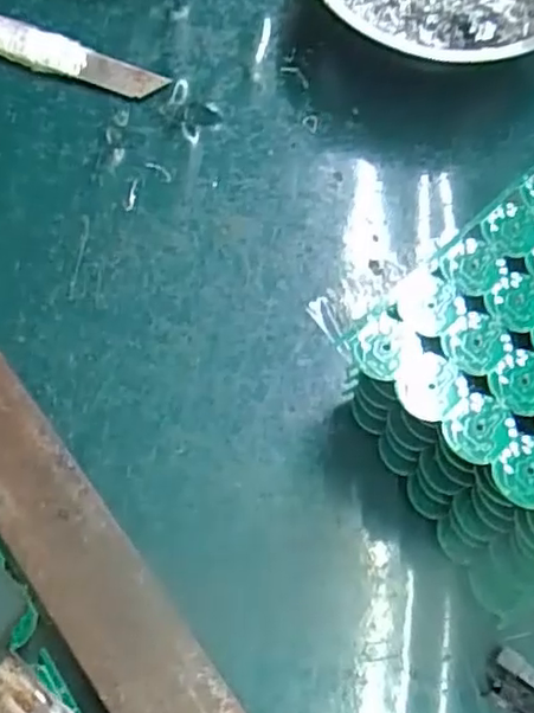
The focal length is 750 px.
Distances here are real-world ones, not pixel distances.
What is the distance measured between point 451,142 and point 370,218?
59 mm

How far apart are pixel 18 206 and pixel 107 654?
0.191m

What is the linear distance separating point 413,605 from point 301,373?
0.313ft

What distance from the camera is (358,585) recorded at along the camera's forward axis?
0.265 meters

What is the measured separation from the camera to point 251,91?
0.359 metres

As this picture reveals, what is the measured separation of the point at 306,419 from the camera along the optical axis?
11.44 inches

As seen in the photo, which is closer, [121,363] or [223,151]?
[121,363]

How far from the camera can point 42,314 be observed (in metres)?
0.301

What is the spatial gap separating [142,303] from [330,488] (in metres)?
0.107

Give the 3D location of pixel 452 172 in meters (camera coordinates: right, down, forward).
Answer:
(0.085, -0.084, 0.347)

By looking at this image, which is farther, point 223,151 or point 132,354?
point 223,151

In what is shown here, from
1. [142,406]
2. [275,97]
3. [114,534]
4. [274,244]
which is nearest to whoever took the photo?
[114,534]

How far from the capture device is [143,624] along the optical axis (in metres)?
0.241

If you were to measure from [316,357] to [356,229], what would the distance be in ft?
0.210

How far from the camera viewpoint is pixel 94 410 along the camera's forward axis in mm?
287

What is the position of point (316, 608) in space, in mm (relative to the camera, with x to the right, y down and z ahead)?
(17, 88, 261)

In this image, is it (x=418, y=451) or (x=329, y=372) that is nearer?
(x=418, y=451)

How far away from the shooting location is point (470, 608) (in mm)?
261

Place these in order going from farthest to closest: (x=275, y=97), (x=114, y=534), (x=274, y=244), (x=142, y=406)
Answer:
(x=275, y=97) → (x=274, y=244) → (x=142, y=406) → (x=114, y=534)

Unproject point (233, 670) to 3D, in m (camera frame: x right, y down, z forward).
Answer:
(-0.011, 0.106, 0.251)

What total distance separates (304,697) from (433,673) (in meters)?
0.044

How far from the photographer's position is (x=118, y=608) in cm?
24.3

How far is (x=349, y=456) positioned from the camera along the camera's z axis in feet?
0.932
